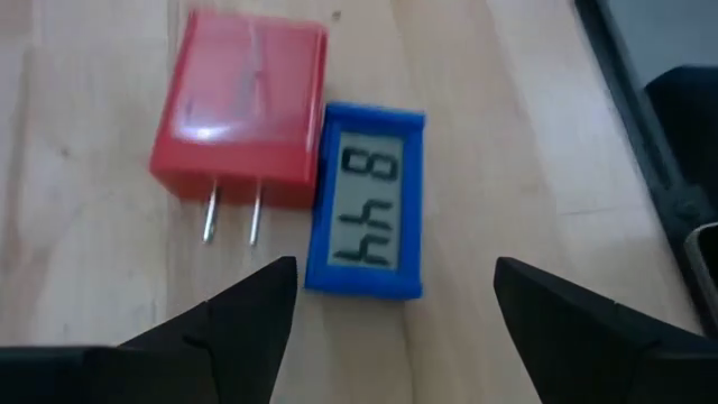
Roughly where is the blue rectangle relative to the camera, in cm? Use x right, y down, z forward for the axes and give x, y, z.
0.3, -2.6, 11.5
